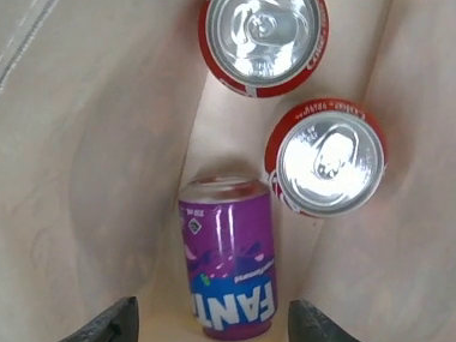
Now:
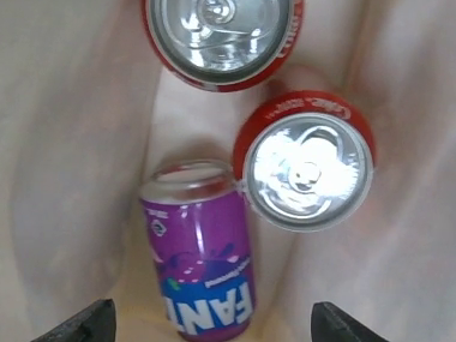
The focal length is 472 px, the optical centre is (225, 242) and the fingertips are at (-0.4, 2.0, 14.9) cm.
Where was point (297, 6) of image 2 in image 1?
[323, 28]
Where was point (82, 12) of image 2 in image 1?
[147, 24]
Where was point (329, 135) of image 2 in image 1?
[348, 131]
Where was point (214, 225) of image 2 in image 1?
[245, 225]
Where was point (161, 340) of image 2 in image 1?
[189, 335]
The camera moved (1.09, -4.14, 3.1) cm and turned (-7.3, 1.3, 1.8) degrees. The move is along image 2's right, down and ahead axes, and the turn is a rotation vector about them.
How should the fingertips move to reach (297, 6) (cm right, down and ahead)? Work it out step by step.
Same point in image 1: (323, 28)
Lens distortion: small
Corrected for the turn = (323, 28) rotated by (7.3, -1.3, -1.8) degrees = (310, -51)
Shift in y = -51 - 6 = -57 px
Pixels from centre = -51 - 242 = -293 px
Depth = (focal length * move down - pixels from centre * move ahead) / shift = (472 * (-4.14) - (-293) * 3.1) / (-57) = (-1954.08 - (-908.3)) / (-57) = -1045.78 / (-57) = 18.3 cm
Right of the camera = (x - centre x) * depth / focal length = (297 - 225) * 18.3 / 472 = 2.8 cm
Down from the camera = (y - centre y) * depth / focal length = (6 - 242) * 18.3 / 472 = -9.2 cm
From the fingertips = (right, down, depth) - fingertips = (2.8, -9.2, 18.3) - (-0.4, 2.0, 14.9) = (3.2, -11.2, 3.4) cm
Between the fingers? no
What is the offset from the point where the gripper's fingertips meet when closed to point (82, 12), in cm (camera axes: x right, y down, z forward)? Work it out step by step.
Same point in image 1: (147, 24)
Lens distortion: small
Corrected for the turn = (147, 24) rotated by (7.3, -1.3, -1.8) degrees = (122, -52)
Shift in y = -52 - 12 = -64 px
Pixels from centre = -52 - 242 = -294 px
Depth = (focal length * move down - pixels from centre * move ahead) / shift = (472 * (-4.14) - (-294) * 3.1) / (-64) = (-1954.08 - (-911.4)) / (-64) = -1042.68 / (-64) = 16.3 cm
Right of the camera = (x - centre x) * depth / focal length = (82 - 225) * 16.3 / 472 = -4.9 cm
Down from the camera = (y - centre y) * depth / focal length = (12 - 242) * 16.3 / 472 = -7.9 cm
From the fingertips = (right, down, depth) - fingertips = (-4.9, -7.9, 16.3) - (-0.4, 2.0, 14.9) = (-4.5, -9.9, 1.4) cm
Between the fingers? no
